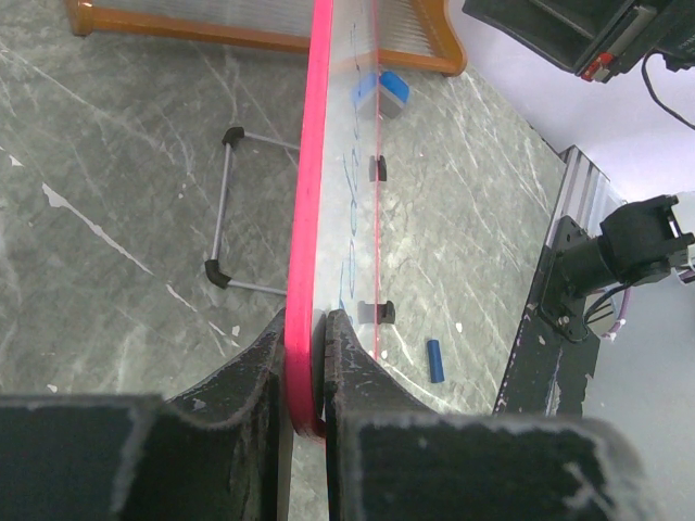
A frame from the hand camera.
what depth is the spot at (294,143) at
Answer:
18.6 in
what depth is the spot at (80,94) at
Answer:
14.5 in
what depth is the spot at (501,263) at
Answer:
22.7 in
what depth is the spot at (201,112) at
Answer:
16.7 in
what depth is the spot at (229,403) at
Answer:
3.1 in
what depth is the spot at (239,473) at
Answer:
2.4 in
